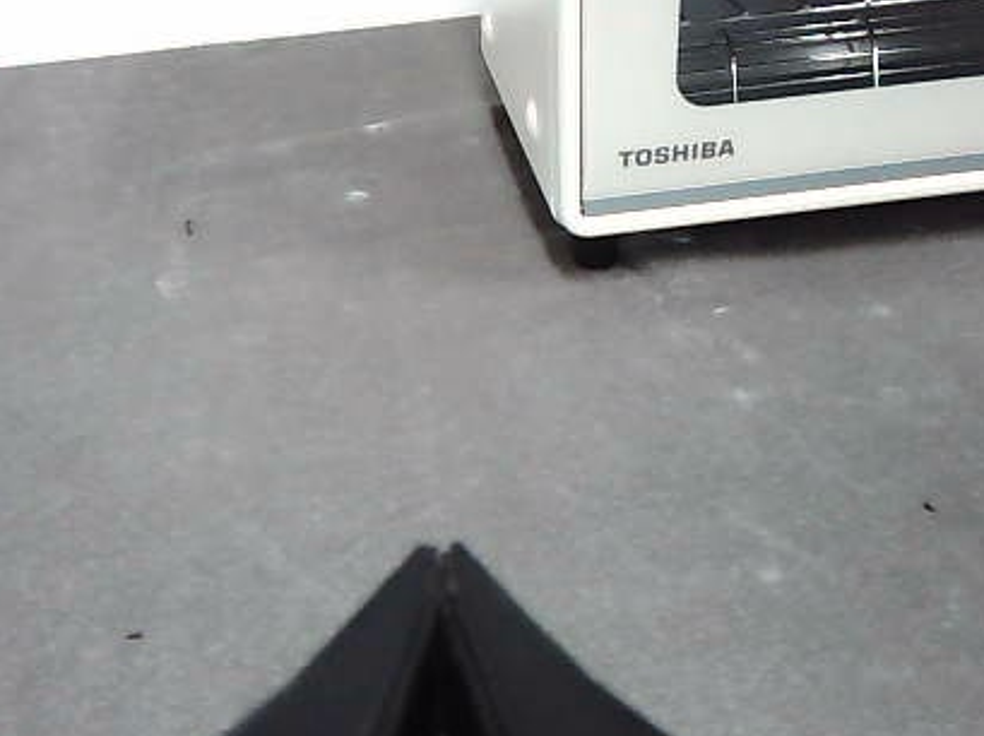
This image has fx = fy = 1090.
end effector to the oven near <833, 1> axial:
27.8 centimetres
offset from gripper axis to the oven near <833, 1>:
Right by 13.0 centimetres and up by 5.5 centimetres
